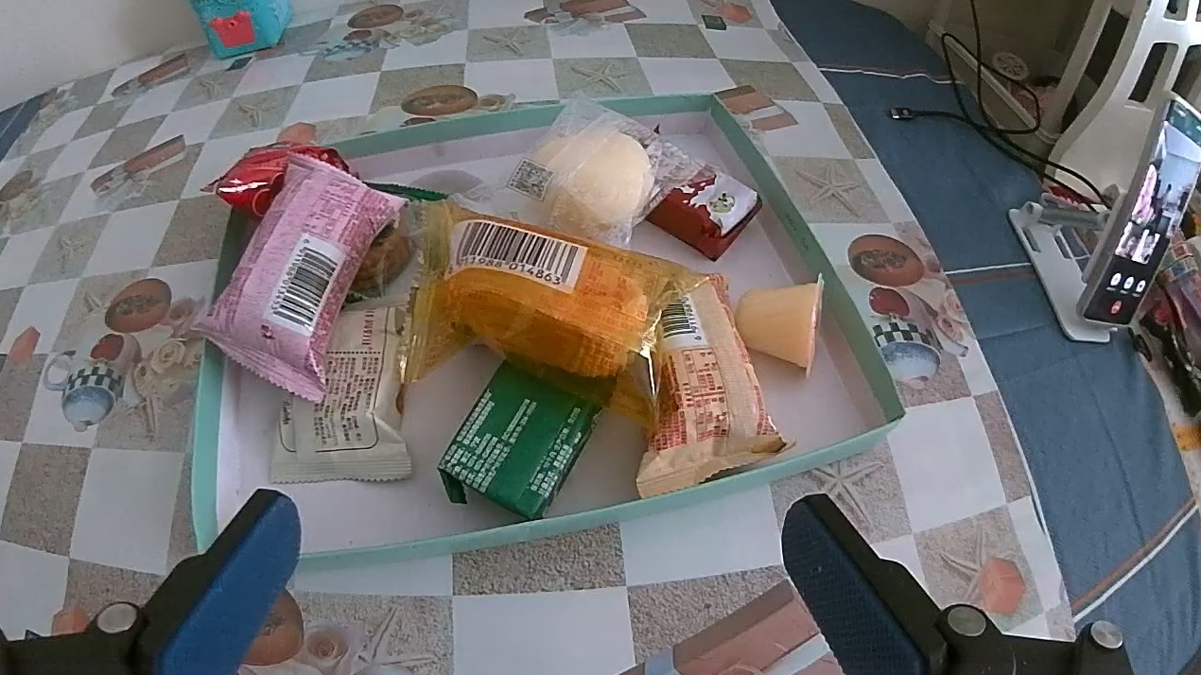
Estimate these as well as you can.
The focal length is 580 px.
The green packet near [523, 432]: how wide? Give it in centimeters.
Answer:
Maybe 4 cm.
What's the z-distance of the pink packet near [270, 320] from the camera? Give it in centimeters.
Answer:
Roughly 21 cm from the viewpoint.
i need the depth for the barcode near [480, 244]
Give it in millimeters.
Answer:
Looks like 202 mm.
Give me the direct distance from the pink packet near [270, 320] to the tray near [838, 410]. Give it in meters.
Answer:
About 0.24 m apart.
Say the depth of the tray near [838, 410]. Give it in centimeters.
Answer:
Roughly 23 cm.
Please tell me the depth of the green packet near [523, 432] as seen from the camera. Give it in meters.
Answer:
It's 0.21 m away.
